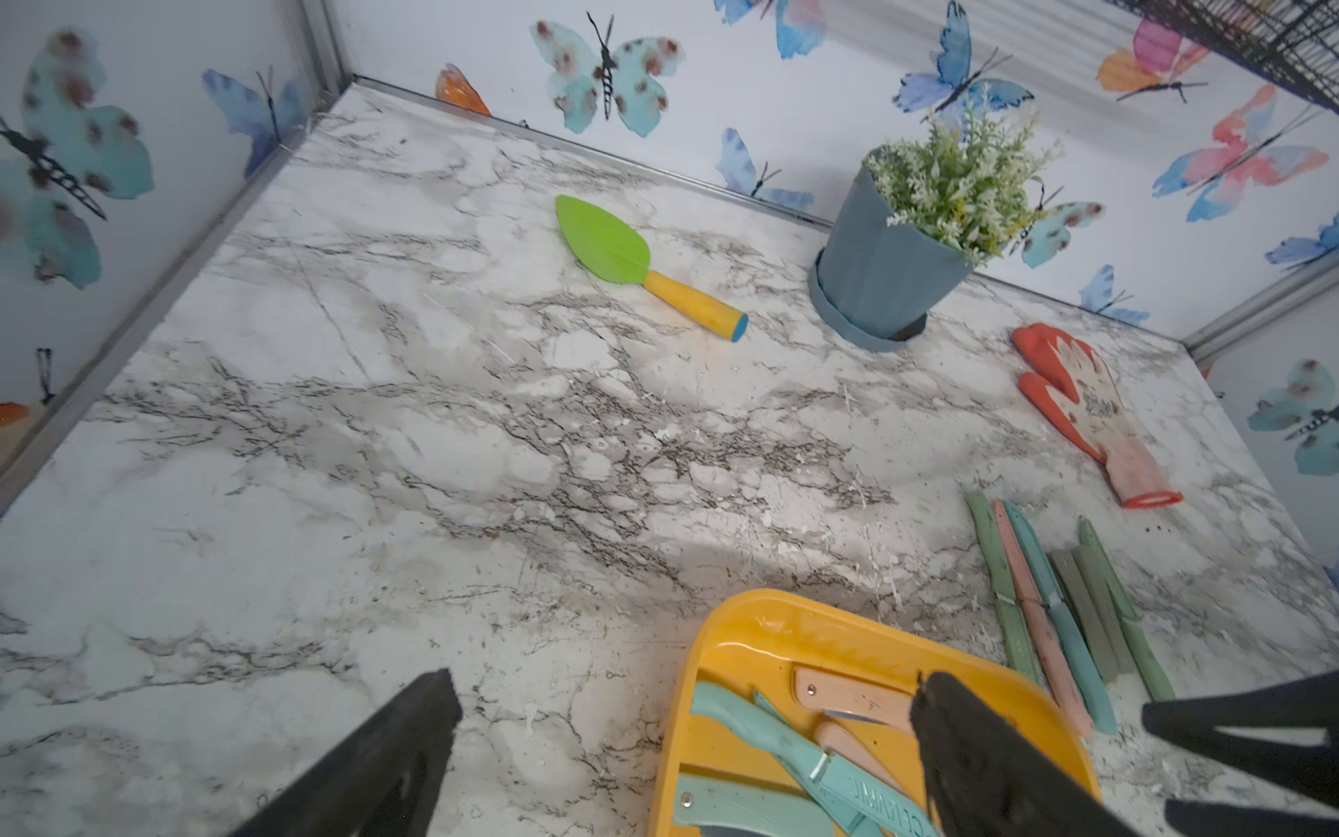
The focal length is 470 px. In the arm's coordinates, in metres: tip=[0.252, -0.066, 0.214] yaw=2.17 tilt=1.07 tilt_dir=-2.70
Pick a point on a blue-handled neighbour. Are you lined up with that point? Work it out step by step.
Blue-handled neighbour: at (1071, 640)
Where the gripper would land if it went straight down: (573, 730)
Gap right in the picture ≈ 0.376 m
Gap up in the picture ≈ 0.059 m
Picture right, in the arm's axes = (cos(yaw), sin(yaw)) = (cos(2.17), sin(2.17)) = (-0.564, 0.826)
Picture up, in the arm's axes = (-sin(yaw), cos(yaw)) = (-0.826, -0.564)
Move = gap right × picture right + gap up × picture up = 0.376 × (-0.564, 0.826) + 0.059 × (-0.826, -0.564) = (-0.261, 0.277) m
Target = tip + move = (0.252, -0.066) + (-0.261, 0.277) = (-0.009, 0.211) m
Distance to move = √((-0.261)² + 0.277²) = 0.381 m
Lined up (within 0.02 m)? 0.381 ≥ 0.02, so no
